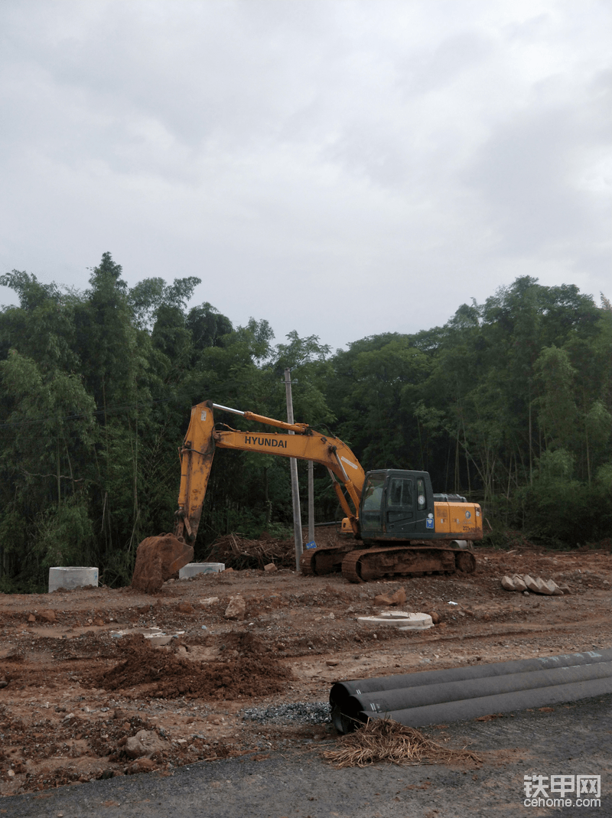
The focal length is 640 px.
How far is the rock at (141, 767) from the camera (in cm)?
382.6
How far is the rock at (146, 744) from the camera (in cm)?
406.2
